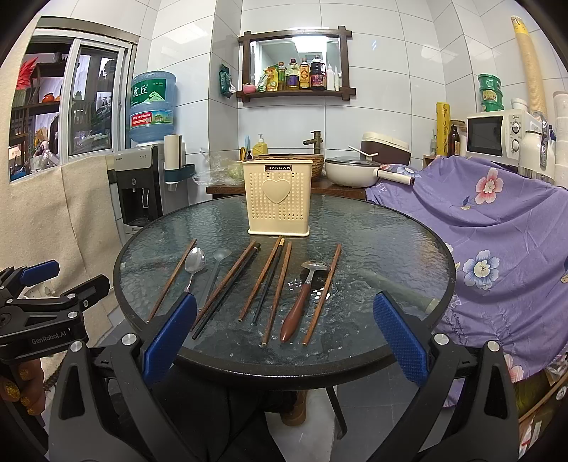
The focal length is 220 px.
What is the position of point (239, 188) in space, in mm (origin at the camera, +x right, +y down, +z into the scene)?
(-218, -203, 1054)

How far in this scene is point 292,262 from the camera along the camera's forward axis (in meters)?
0.36

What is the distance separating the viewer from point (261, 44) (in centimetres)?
113.4

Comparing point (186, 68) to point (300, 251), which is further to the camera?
point (186, 68)

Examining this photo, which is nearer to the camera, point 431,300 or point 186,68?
point 431,300

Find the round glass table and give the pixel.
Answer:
[391,241]

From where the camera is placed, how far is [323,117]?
1263 millimetres

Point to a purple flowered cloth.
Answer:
(496,248)

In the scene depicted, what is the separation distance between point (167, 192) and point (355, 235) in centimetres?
93.2

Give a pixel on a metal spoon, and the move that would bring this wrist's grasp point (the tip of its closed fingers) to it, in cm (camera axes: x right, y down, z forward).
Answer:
(194,264), offset (-14.6, 2.1, 20.3)

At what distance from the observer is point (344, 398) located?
2.134ft

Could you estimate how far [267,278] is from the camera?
12.41 inches

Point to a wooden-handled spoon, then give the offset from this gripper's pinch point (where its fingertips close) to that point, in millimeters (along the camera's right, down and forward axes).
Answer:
[299,302], offset (18, 49, 117)

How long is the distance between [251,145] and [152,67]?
3.008 feet

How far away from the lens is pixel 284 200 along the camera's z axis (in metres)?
0.44

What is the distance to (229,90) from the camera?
3.463 ft

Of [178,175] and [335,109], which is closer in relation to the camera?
[178,175]

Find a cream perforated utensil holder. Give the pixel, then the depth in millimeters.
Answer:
[278,198], 440 millimeters

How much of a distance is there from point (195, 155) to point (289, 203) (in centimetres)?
88.7

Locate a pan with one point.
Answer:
(351,170)

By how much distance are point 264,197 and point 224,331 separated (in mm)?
291

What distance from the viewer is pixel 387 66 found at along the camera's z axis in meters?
1.03

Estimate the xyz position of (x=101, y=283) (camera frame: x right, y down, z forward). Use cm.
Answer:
(-14.7, 4.4, 12.8)
